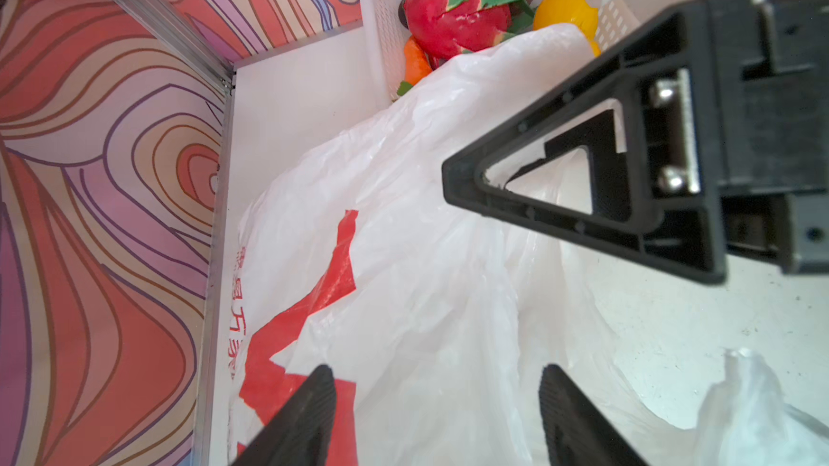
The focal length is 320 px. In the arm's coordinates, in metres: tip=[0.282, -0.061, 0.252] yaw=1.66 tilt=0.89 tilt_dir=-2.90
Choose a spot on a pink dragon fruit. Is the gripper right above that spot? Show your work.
Pink dragon fruit: pixel (451, 17)
Spot straight below the gripper: (481, 362)
Offset right in the picture: about -0.005 m
Offset up in the picture: about 0.330 m
Picture right, in the arm's axes = (cos(yaw), sin(yaw)) = (cos(1.66), sin(1.66)) = (-0.089, 0.996)
Picture up, in the arm's axes = (-sin(yaw), cos(yaw)) = (-0.996, -0.089)
Move = offset right * picture right + offset up * picture up = -0.005 * (-0.089, 0.996) + 0.330 * (-0.996, -0.089) = (-0.328, -0.034) m
Goal = tip + move = (0.282, -0.061) + (-0.328, -0.034) = (-0.046, -0.095) m
Length of the move = sqrt((-0.328)^2 + (-0.034)^2) = 0.330 m
Lined up (within 0.02 m)? 0.330 >= 0.02, so no
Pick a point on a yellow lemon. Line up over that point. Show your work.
Yellow lemon: pixel (564, 13)
Spot straight below the gripper: (481, 362)
Offset right in the picture: about 0.110 m
Offset up in the picture: about 0.298 m
Picture right, in the arm's axes = (cos(yaw), sin(yaw)) = (cos(1.66), sin(1.66)) = (-0.089, 0.996)
Picture up, in the arm's axes = (-sin(yaw), cos(yaw)) = (-0.996, -0.089)
Move = offset right * picture right + offset up * picture up = 0.110 * (-0.089, 0.996) + 0.298 * (-0.996, -0.089) = (-0.307, 0.083) m
Goal = tip + move = (0.282, -0.061) + (-0.307, 0.083) = (-0.025, 0.022) m
Length of the move = sqrt((-0.307)^2 + 0.083^2) = 0.318 m
Already lined up (within 0.02 m)? 0.318 >= 0.02, so no
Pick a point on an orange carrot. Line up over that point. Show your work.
Orange carrot: pixel (416, 62)
Spot straight below the gripper: (481, 362)
Offset right in the picture: about -0.051 m
Offset up in the picture: about 0.304 m
Picture right, in the arm's axes = (cos(yaw), sin(yaw)) = (cos(1.66), sin(1.66)) = (-0.089, 0.996)
Picture up, in the arm's axes = (-sin(yaw), cos(yaw)) = (-0.996, -0.089)
Move = offset right * picture right + offset up * picture up = -0.051 * (-0.089, 0.996) + 0.304 * (-0.996, -0.089) = (-0.298, -0.078) m
Goal = tip + move = (0.282, -0.061) + (-0.298, -0.078) = (-0.016, -0.139) m
Length of the move = sqrt((-0.298)^2 + (-0.078)^2) = 0.308 m
Already lined up (within 0.02 m)? 0.308 >= 0.02, so no
